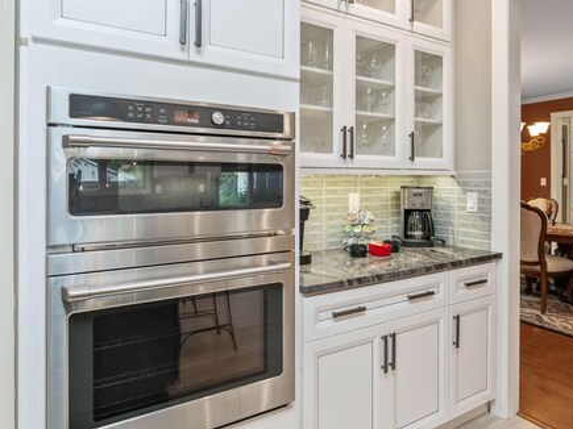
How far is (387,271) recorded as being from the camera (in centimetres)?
189

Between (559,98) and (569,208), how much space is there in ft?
6.67

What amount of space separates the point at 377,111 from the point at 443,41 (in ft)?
2.07

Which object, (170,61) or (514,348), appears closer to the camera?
(170,61)

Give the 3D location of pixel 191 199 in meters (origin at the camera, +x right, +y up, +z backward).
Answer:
(-0.31, 0.05, -1.46)

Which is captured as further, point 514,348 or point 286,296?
point 514,348

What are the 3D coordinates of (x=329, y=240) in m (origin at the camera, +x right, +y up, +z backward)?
(0.26, -0.15, -2.50)

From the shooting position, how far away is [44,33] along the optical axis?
1253 millimetres

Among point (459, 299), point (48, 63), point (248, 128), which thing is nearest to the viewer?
point (48, 63)

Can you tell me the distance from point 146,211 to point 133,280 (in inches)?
8.5

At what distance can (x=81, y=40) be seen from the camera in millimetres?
1300

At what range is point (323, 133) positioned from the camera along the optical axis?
2148mm

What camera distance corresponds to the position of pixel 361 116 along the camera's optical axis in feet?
7.52

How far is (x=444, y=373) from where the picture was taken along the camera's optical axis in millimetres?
2085

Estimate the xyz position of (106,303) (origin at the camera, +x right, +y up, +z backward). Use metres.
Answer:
(-0.52, -0.26, -1.32)

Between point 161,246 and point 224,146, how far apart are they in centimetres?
38

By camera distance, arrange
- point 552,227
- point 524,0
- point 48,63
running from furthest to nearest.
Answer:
point 552,227 > point 524,0 > point 48,63

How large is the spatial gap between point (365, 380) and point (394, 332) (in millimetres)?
246

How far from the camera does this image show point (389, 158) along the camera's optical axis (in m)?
2.31

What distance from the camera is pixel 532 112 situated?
7.14 meters

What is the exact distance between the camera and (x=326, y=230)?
2.48 meters

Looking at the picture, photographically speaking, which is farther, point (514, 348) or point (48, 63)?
point (514, 348)

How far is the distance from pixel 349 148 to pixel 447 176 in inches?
32.6
